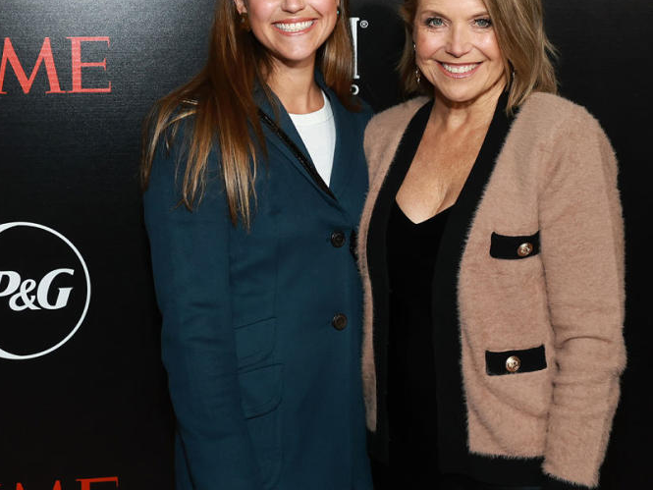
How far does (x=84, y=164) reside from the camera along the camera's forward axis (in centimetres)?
218

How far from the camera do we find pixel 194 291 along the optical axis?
167 centimetres

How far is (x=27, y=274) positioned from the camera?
2.19 m

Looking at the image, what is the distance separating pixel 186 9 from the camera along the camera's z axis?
7.08ft

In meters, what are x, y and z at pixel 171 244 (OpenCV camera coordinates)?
(-0.24, 0.00, 1.68)

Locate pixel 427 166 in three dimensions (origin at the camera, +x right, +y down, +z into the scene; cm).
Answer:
(16, -13, 175)

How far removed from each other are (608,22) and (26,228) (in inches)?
48.9

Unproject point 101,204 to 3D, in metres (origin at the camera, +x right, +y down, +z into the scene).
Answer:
(-0.45, -0.08, 2.20)

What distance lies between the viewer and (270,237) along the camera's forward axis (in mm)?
1729

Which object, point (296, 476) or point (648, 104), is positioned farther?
point (648, 104)

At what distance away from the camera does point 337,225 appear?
5.83ft

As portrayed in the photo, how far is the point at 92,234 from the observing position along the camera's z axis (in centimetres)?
220

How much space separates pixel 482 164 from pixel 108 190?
873 mm

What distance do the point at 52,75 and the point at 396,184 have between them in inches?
30.9

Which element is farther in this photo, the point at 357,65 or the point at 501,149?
the point at 357,65

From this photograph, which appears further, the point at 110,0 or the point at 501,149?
the point at 110,0

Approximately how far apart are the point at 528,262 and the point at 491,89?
298mm

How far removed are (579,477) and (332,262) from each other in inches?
20.4

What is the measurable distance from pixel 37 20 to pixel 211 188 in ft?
2.23

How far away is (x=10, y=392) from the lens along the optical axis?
2206 millimetres

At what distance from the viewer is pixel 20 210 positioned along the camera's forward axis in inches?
85.5
